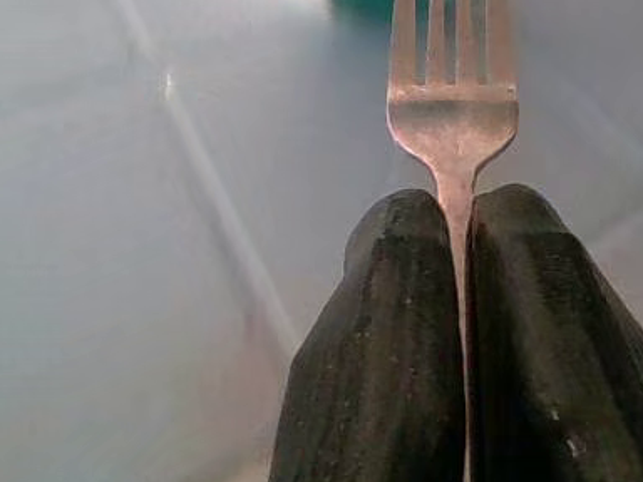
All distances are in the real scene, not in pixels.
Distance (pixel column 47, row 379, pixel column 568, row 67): 0.171m.
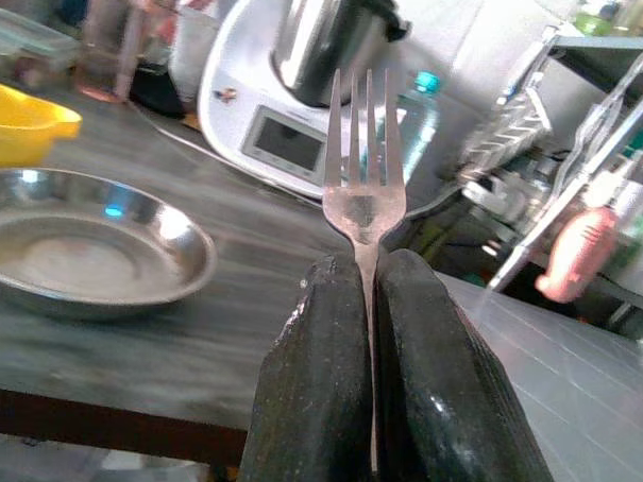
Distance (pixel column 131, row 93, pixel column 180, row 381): 0.598m.
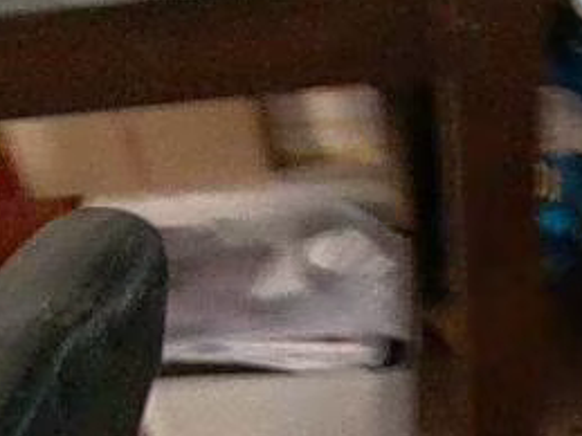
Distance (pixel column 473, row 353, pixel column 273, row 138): 0.525m.
